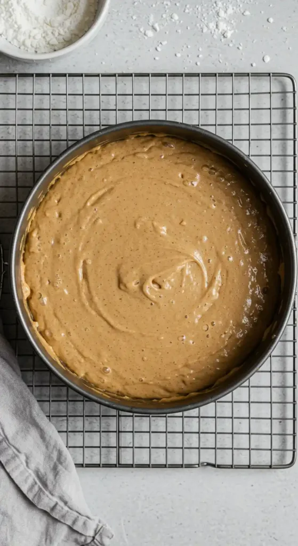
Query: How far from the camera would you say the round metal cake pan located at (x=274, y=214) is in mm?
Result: 659mm
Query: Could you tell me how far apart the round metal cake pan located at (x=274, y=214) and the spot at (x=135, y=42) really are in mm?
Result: 217mm
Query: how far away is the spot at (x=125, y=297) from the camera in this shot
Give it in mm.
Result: 661mm
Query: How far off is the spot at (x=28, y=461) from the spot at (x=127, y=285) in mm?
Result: 176mm
